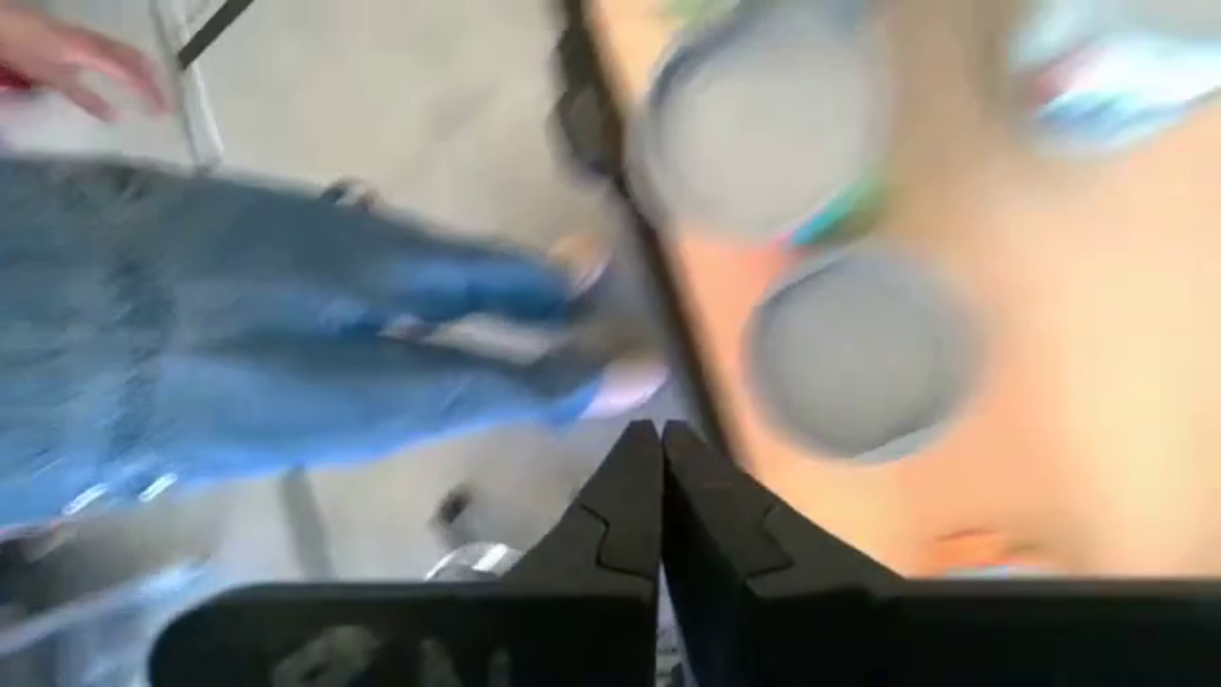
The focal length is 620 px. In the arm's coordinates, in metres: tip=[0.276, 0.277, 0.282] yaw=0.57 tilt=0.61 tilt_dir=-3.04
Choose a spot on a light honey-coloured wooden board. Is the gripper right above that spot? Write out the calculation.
Light honey-coloured wooden board: pixel (1071, 245)
Where the gripper would land: (846, 360)
Gap right in the image ≈ 0.066 m
Gap up in the image ≈ 0.041 m
Image right, in the arm's axes = (cos(yaw), sin(yaw)) = (cos(0.57), sin(0.57)) = (0.842, 0.540)
Image up, in the arm's axes = (-sin(yaw), cos(yaw)) = (-0.540, 0.842)
Move = gap right × image right + gap up × image up = 0.066 × (0.842, 0.540) + 0.041 × (-0.540, 0.842) = (0.033, 0.070) m
Goal = tip + move = (0.276, 0.277) + (0.033, 0.070) = (0.309, 0.347) m
Distance to move = √(0.033² + 0.070²) = 0.077 m
Lined up (within 0.02 m)? 0.077 ≥ 0.02, so no
